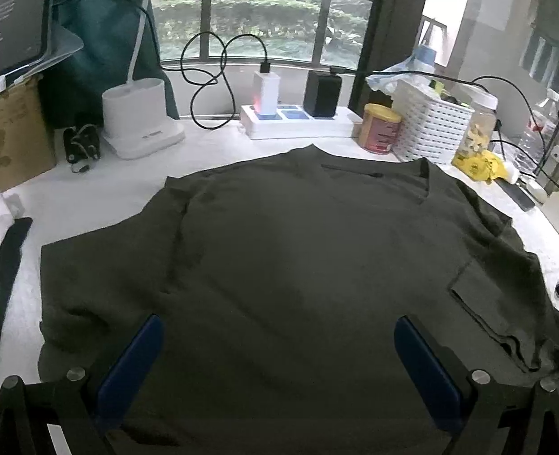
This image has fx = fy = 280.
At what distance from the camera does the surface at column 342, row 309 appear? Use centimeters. About 19.3 centimeters
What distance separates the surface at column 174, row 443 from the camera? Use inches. About 4.4 inches
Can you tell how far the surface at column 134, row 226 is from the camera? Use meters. About 0.214 meters
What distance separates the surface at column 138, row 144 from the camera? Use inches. About 11.9 inches
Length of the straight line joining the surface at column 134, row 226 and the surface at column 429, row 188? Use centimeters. About 34.2 centimeters
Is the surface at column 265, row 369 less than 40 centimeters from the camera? Yep
